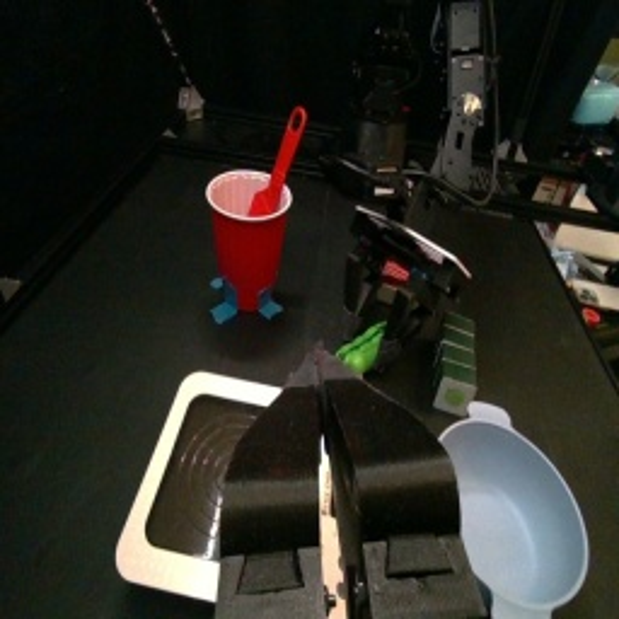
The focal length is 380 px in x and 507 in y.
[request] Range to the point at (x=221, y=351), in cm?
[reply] around 46.3 cm
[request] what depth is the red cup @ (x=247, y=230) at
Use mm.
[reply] around 422 mm
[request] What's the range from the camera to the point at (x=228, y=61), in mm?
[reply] around 956 mm
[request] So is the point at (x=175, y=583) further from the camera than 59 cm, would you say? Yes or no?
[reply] no
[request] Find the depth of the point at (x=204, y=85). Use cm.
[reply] around 98.9 cm
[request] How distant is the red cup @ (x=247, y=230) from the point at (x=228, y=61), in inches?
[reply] around 27.0 in
